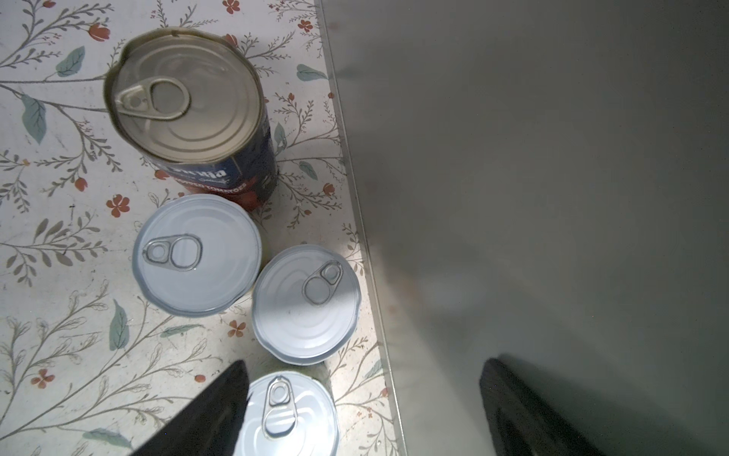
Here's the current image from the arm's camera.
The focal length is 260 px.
Prompt: how far sideways is the tall dark-blue tomato can from the tool tip
A rough figure will do. Tell me briefly.
Response: Maybe 9 cm to the left.

Prompt: by how far is the tall dark-blue tomato can above or below the gripper axis in the wrist cam image
A rough figure will do. Tell me briefly.
Response: Estimate: 8 cm up.

Prompt: Distance of the tall dark-blue tomato can from the lens? A rough figure will do. Tell me briefly.
Response: Roughly 14 cm from the viewpoint.

